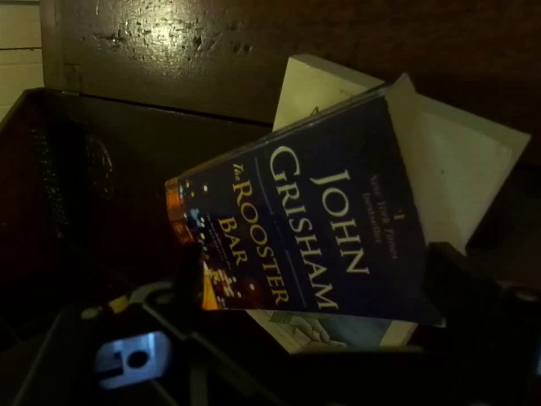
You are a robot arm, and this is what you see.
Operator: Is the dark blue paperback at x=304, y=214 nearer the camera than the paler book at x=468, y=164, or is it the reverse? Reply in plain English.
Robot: Measured from the camera, the closer of the dark blue paperback at x=304, y=214 and the paler book at x=468, y=164 is the paler book.
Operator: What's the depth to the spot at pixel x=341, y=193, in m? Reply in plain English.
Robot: The spot at pixel x=341, y=193 sits 0.204 m from the camera.
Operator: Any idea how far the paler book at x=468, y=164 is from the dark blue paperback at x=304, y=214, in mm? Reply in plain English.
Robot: The 3D distance between the paler book at x=468, y=164 and the dark blue paperback at x=304, y=214 comes to 80 mm.
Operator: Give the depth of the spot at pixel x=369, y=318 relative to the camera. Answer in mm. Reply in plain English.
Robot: The depth of the spot at pixel x=369, y=318 is 251 mm.
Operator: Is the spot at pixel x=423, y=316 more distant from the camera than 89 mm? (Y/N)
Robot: Y
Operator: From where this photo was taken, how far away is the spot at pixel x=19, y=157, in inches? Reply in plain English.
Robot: The depth of the spot at pixel x=19, y=157 is 20.4 in.
